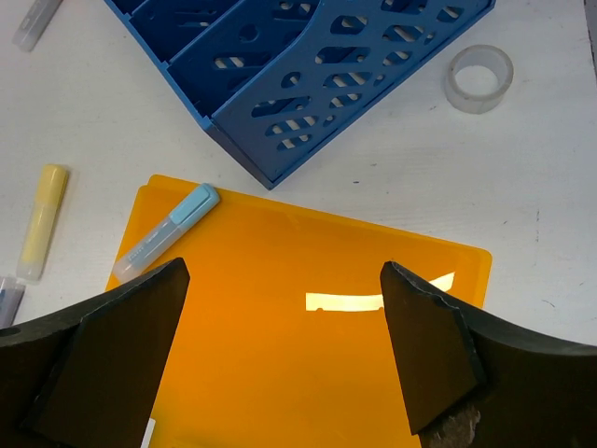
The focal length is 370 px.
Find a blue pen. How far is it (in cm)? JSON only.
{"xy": [203, 198], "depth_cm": 32.2}
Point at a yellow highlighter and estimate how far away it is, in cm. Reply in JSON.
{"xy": [54, 176], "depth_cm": 36.8}
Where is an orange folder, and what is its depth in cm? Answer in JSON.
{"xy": [264, 372], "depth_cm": 29.3}
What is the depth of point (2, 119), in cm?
42.2
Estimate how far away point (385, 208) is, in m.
0.300
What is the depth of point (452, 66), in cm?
29.7
